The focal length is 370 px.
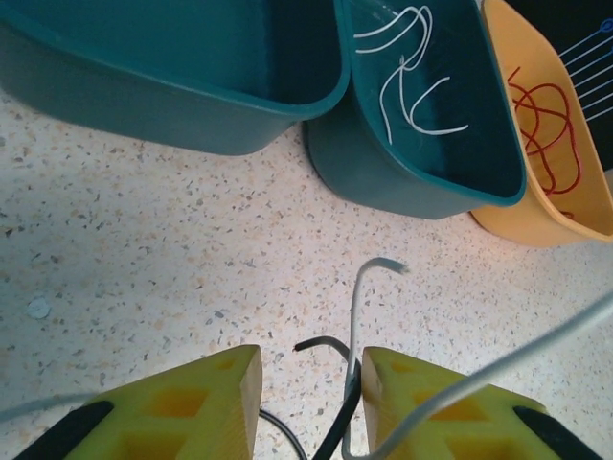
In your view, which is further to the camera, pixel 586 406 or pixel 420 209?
pixel 586 406

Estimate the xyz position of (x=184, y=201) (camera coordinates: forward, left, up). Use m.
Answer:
(0.189, 0.062, 0.014)

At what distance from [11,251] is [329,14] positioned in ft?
0.615

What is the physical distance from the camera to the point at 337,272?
229 millimetres

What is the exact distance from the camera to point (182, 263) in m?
0.178

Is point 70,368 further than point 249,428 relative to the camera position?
Yes

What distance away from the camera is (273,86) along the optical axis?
0.772 ft

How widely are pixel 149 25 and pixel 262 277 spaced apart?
0.154 meters

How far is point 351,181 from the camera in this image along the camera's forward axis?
0.222 meters

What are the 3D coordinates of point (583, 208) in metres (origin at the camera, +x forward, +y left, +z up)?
(0.366, -0.275, 0.021)

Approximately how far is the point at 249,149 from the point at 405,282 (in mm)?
141

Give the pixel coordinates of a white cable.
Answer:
(353, 321)

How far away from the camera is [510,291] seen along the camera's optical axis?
32.9cm

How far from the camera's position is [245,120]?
158 millimetres

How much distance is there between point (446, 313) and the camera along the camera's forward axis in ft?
0.895

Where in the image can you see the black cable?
(325, 339)

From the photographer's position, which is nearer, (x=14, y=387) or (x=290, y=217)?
(x=14, y=387)

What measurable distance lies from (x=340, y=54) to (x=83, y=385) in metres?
0.187

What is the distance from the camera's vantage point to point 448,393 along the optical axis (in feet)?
0.224
